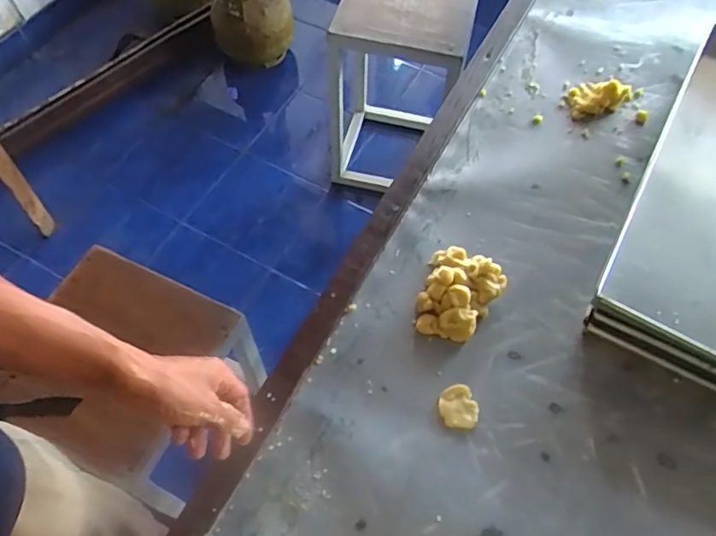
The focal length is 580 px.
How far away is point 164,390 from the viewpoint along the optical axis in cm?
45.6

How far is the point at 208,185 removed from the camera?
1652mm

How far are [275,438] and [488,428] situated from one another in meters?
0.228

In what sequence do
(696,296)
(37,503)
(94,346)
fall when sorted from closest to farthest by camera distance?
(94,346) → (37,503) → (696,296)

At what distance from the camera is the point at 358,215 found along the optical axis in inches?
62.66

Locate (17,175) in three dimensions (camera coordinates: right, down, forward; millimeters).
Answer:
(-818, -223, 1383)

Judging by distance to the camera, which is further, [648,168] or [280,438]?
[648,168]

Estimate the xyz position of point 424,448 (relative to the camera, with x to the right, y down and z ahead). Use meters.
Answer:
(0.070, 0.192, 0.612)

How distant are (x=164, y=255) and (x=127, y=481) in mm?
876

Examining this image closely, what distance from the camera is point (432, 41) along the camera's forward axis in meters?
1.179

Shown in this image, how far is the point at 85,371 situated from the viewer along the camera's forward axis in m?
0.426

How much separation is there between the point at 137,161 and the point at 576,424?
1.453 metres

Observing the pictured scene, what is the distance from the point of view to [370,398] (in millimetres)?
641

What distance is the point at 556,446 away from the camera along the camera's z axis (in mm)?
615

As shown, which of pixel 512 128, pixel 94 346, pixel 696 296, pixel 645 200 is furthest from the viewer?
pixel 512 128

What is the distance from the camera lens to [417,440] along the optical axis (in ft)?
2.021

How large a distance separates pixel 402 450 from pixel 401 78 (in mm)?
1400

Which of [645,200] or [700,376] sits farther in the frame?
[645,200]

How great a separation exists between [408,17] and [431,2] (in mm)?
74

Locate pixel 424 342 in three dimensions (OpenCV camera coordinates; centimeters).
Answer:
(7.7, 8.7, 67.2)

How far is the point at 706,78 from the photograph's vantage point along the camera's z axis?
82.6 cm

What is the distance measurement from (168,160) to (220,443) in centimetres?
133.4

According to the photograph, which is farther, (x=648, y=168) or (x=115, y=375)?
(x=648, y=168)
